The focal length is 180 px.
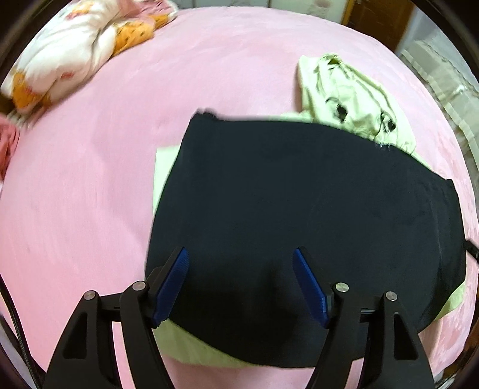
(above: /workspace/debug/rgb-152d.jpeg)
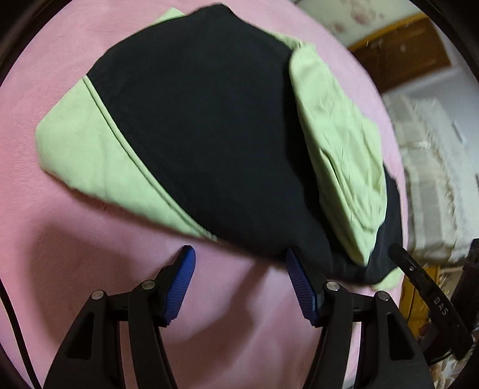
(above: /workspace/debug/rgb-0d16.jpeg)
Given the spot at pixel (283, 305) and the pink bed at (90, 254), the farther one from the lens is the spot at pixel (283, 305).
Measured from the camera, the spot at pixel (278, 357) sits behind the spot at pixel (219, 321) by 0.023 meters.
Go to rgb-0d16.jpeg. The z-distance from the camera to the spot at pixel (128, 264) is 0.095 meters.
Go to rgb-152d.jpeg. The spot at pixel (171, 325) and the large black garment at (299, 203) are 0.182 meters apart.
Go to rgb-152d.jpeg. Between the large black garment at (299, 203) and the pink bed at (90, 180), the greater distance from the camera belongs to the pink bed.
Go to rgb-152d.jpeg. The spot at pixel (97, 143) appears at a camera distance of 0.234 meters.
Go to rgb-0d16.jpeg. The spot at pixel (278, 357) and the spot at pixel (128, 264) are 0.174 meters apart.
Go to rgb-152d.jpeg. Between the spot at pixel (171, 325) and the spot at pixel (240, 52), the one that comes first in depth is the spot at pixel (171, 325).
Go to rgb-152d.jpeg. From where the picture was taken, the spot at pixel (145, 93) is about 0.275 meters away.
